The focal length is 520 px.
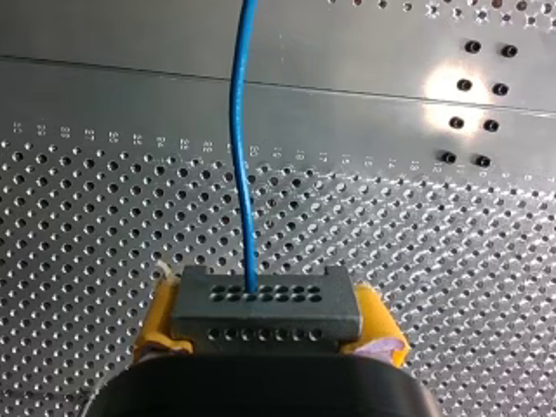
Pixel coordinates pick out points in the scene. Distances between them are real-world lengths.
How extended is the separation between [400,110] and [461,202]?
10.0 cm

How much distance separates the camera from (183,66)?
0.426 meters

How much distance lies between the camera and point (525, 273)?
0.492m

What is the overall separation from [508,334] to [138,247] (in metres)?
0.360

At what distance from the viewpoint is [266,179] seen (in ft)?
1.496

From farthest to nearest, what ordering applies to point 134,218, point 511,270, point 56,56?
point 511,270, point 134,218, point 56,56

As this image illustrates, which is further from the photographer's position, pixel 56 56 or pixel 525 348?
pixel 525 348

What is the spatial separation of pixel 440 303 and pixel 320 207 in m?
0.149

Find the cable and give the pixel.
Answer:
(240,148)

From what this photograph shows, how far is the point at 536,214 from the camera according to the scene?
1.559ft

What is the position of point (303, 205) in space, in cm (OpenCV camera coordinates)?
(2.2, -0.2, 46.4)

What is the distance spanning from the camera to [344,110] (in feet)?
1.449

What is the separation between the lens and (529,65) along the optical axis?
438 millimetres

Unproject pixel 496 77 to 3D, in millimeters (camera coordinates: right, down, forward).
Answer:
(178, -107, 439)

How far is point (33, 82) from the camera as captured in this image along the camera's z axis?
0.424m

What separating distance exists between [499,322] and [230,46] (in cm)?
35.5

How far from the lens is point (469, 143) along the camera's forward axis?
1.489 ft

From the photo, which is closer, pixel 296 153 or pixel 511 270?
pixel 296 153
